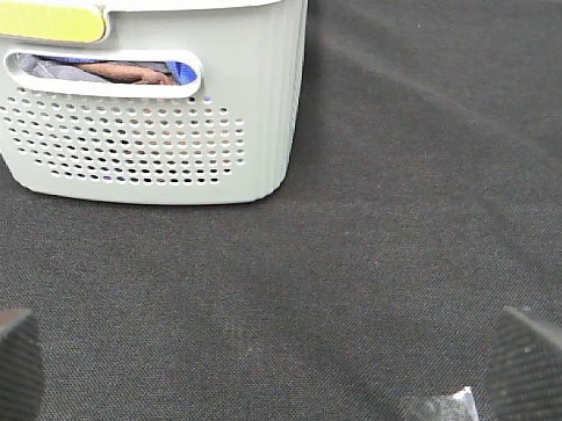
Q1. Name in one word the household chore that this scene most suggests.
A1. Laundry

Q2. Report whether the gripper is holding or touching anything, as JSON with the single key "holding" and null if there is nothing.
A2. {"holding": null}

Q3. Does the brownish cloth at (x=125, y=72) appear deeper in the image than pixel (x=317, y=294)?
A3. Yes

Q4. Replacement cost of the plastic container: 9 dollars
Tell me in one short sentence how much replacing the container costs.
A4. Replacing the container costs 9 dollars.

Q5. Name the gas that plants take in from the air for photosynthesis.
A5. Carbon dioxide

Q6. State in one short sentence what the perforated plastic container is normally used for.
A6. It is normally used for storing or carrying things such as laundry.

